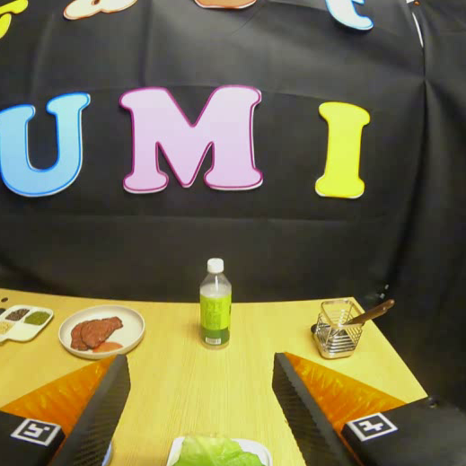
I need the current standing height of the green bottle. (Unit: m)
0.213 m
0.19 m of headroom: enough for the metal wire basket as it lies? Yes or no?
yes
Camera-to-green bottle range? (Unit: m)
0.531 m
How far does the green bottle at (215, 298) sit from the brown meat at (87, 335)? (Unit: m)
0.301 m
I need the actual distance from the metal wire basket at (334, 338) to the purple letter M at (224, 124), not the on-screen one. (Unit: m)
0.622 m
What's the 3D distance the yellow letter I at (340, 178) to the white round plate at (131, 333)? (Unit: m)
0.716 m
